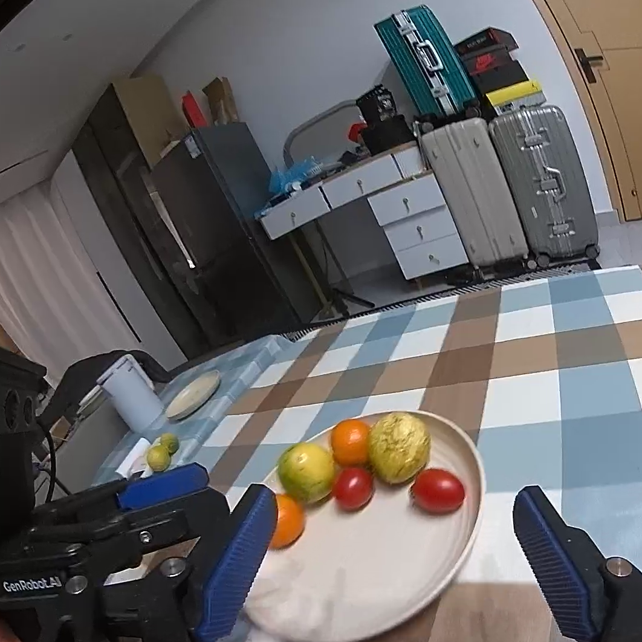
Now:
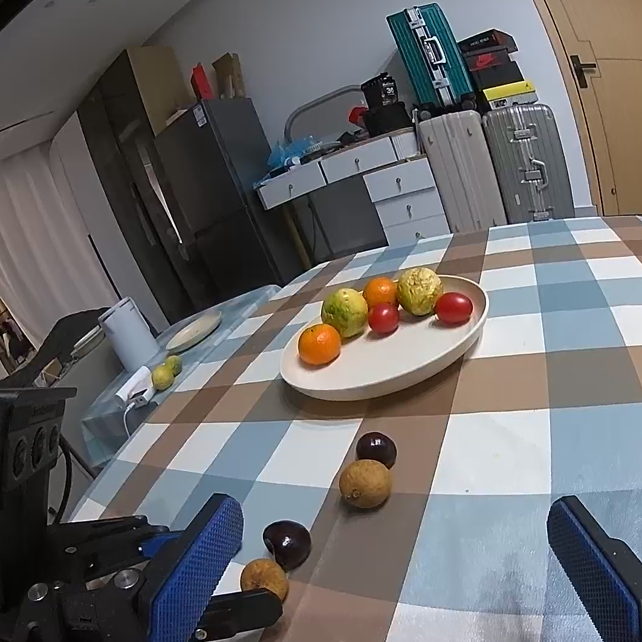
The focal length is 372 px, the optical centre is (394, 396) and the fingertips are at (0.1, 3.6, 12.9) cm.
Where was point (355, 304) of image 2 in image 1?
[314, 473]
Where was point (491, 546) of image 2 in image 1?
out of view
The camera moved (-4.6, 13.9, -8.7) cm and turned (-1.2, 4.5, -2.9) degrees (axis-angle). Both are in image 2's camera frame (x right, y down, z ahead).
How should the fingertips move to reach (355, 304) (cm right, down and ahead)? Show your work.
Match in image 1: (314, 473)
Lens distortion: small
Without the rotation = (314, 473) rotated by (1.2, -4.5, 2.9) degrees = (280, 461)
Disparity in y = 461 - 304 = 157 px
Pixels from centre = 461 - 396 = 65 px
Depth = (focal length * move down - pixels from centre * move ahead) / disparity = (372 * 13.9 - 65 * (-8.7)) / 157 = (5170.8 - (-565.5)) / 157 = 5736.3 / 157 = 36.5 cm
Right of the camera ≈ -3.9 cm
Down from the camera ≈ -9.2 cm
From the fingertips = (right, down, depth) - fingertips = (-3.9, -9.2, 36.5) - (0.1, 3.6, 12.9) = (-4.0, -12.8, 23.6) cm
Would closing now pinch that exact spot? no
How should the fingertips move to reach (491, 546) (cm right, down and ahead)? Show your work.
Match in image 1: out of view, so can't triangulate
Estimated depth ≈ 16.5 cm
Right of the camera ≈ 4.7 cm
Down from the camera ≈ 7.2 cm
From the fingertips = (right, down, depth) - fingertips = (4.7, 7.2, 16.5) - (0.1, 3.6, 12.9) = (4.6, 3.6, 3.6) cm
Would closing now pinch that exact spot? no
